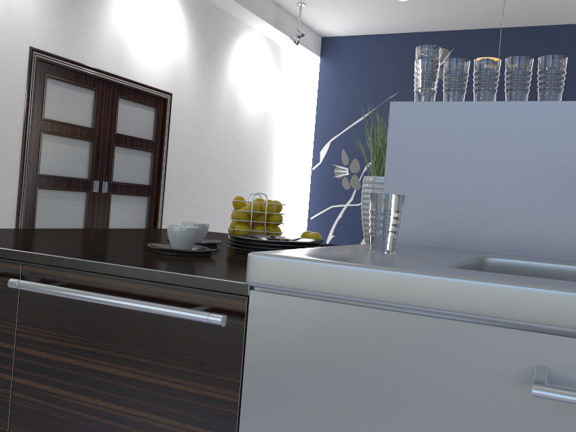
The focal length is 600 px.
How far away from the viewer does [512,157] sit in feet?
4.90

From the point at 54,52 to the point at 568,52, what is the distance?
19.3 feet

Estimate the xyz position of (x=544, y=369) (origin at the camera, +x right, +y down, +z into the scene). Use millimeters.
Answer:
(346, 208, 799)

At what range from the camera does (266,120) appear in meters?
8.03

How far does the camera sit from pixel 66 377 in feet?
3.92

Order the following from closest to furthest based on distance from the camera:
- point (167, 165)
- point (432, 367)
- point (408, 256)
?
point (432, 367) < point (408, 256) < point (167, 165)

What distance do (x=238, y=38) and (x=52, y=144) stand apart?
3.09m

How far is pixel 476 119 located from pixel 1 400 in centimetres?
129

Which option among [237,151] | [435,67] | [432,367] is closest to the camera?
[432,367]

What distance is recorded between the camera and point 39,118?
4797 mm

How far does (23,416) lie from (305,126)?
26.6ft

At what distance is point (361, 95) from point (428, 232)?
7.08m

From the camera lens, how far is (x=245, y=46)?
7427 millimetres

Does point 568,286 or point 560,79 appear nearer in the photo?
point 568,286

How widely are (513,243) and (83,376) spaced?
1043 millimetres

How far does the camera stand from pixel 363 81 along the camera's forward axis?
841cm

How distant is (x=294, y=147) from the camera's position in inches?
349

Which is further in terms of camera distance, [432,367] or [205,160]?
[205,160]

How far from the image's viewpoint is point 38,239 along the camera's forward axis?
1544mm

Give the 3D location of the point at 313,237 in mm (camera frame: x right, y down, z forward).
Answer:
(90, 76, 2073)

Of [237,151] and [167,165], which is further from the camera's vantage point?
[237,151]

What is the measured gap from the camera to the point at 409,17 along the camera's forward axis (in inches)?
296

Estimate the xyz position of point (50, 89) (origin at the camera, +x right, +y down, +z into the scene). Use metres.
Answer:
(-1.93, -1.03, 4.89)
